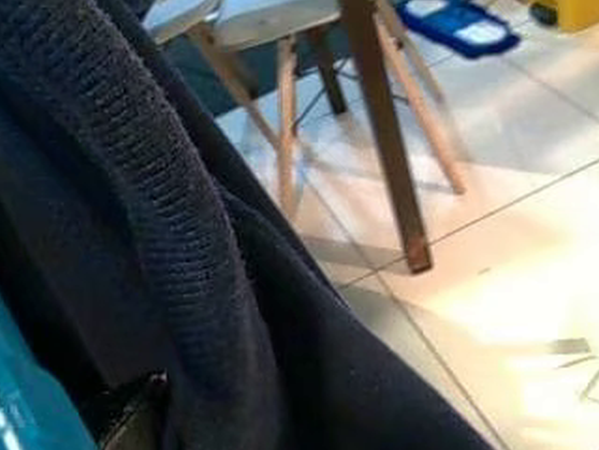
Operator: Of the two, the point at (201,299) and the point at (0,422), which one is farther back?
Robot: It's the point at (201,299).
Operator: distance the point at (175,269) and the point at (32,141)
A rough figure will do.
Robot: roughly 22 mm
Operator: Can you tell how far the point at (364,6) is from the camera? A rough figure will do.
Robot: Somewhere near 971 mm.
Operator: Please tell me whether the point at (32,141) or the point at (388,130) is farther from the camera.
Robot: The point at (388,130) is the farther one.
Operator: Say whether the point at (175,269) is located less than 55 mm from the camera that shot this.
Robot: No
